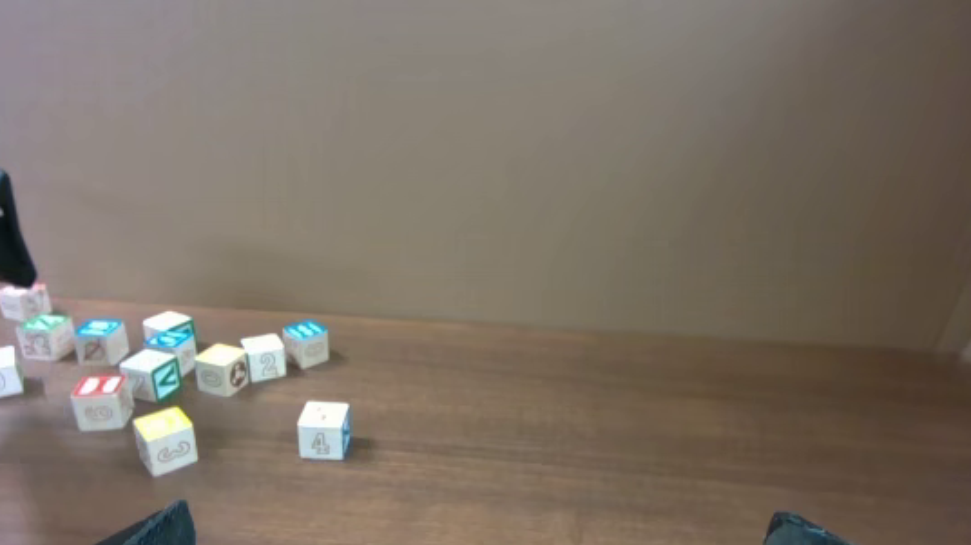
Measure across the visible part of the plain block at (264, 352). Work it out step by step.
Real size ≈ 3.9 cm
Endpoints: (261, 335), (269, 379)
Size in the image = √((269 − 261)² + (379 − 335)²) = 45 px
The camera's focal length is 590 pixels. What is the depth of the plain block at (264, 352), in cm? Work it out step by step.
Distance = focal length × real size / size in the image = 590 × 3.9 / 45 = 51.1 cm
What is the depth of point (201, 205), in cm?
59.4
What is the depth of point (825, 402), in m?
0.532
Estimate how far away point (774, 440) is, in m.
0.470
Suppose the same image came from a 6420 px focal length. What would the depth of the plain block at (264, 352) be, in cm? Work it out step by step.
Distance = focal length × real size / size in the image = 6420 × 3.9 / 45 = 556.4 cm
